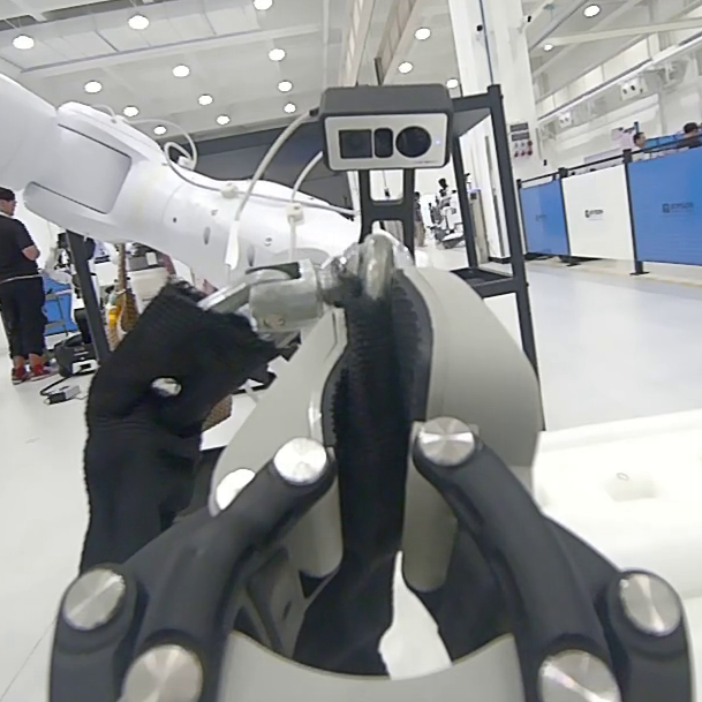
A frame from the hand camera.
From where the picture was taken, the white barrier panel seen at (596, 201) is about 5.078 meters away.
